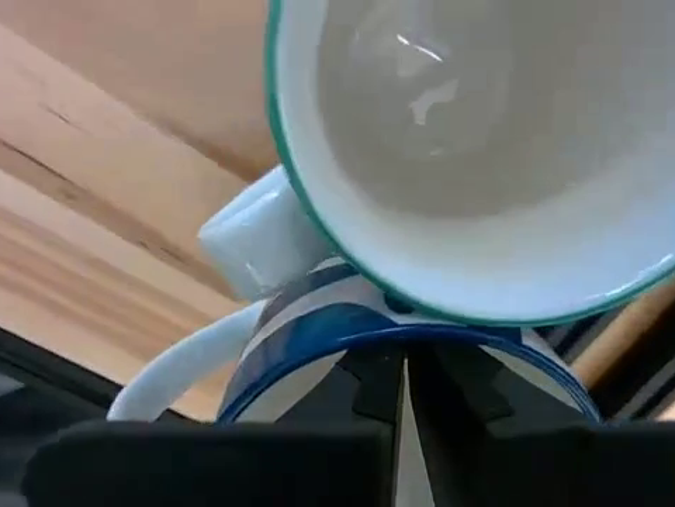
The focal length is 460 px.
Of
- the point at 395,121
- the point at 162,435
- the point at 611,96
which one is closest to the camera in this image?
the point at 162,435

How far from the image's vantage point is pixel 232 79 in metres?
0.16

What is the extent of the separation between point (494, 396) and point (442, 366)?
1.2cm

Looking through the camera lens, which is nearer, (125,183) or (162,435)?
(162,435)

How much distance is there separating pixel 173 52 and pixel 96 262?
0.09 m

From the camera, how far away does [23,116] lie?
16.8 cm

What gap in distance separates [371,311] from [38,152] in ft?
0.48

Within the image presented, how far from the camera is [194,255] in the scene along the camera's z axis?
0.614 feet

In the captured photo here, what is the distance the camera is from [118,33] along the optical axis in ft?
0.52

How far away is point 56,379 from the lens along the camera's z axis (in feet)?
0.68

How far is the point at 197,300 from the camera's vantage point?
19.5cm

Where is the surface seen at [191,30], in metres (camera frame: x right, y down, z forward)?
(-0.049, -0.076, 0.158)

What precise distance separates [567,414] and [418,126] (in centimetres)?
11.9

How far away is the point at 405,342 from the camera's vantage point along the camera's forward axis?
8.7cm

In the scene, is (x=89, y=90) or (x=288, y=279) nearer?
(x=288, y=279)

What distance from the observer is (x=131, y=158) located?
0.569ft

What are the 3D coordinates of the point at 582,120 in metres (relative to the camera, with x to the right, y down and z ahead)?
(0.068, -0.037, 0.121)
